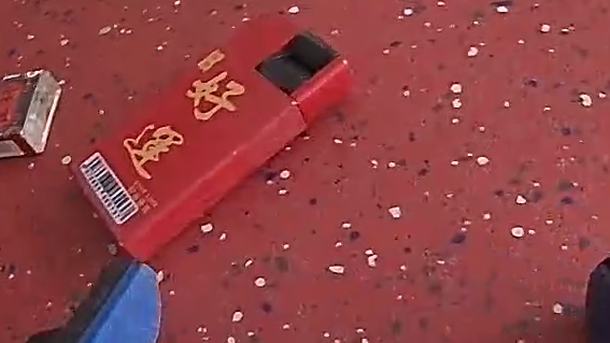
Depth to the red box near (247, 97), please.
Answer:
~153 millimetres
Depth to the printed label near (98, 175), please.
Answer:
~146 millimetres
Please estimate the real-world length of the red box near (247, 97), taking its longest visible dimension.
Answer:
~67 millimetres
